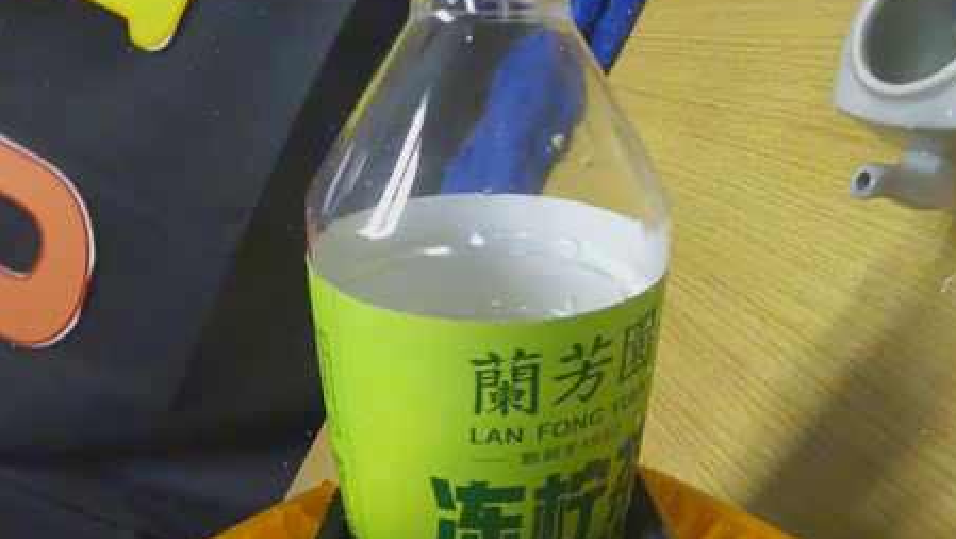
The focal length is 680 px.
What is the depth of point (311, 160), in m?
0.646
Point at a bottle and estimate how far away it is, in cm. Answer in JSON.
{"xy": [488, 229], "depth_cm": 9.2}
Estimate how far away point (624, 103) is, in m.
0.407
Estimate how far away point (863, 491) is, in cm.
15.5
